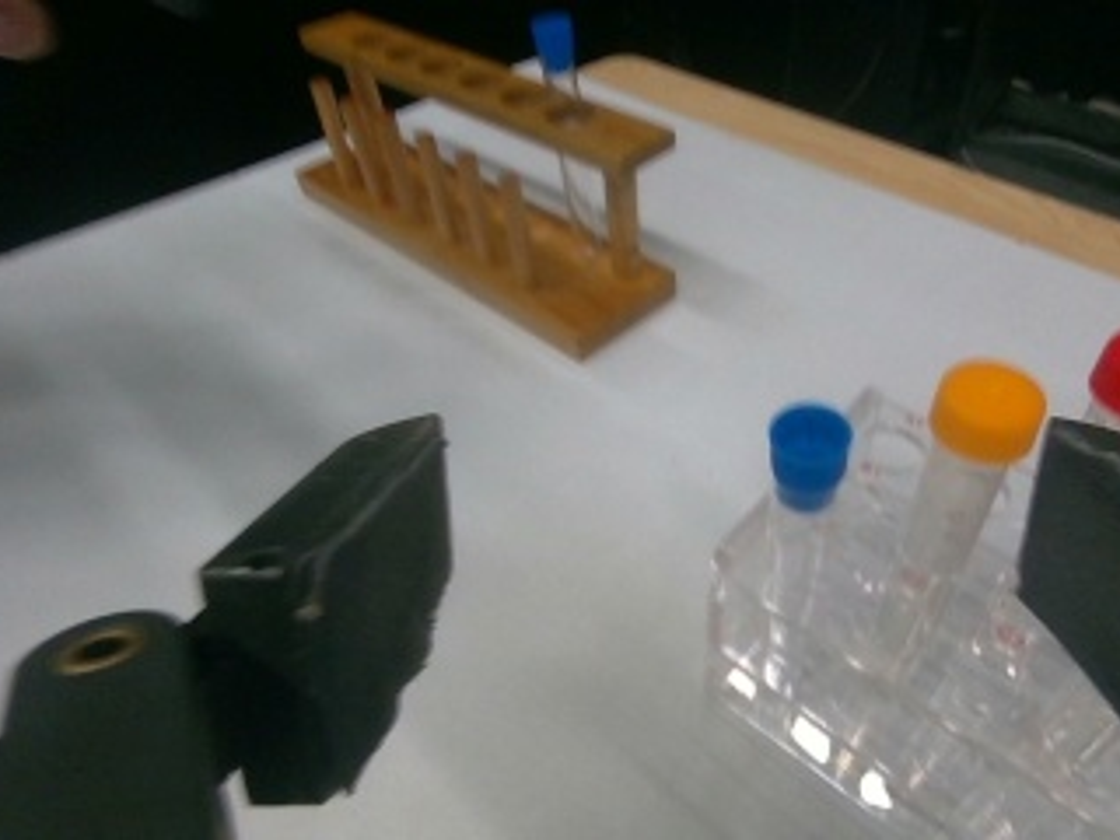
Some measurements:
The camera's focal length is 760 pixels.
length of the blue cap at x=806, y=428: 0.8 in.
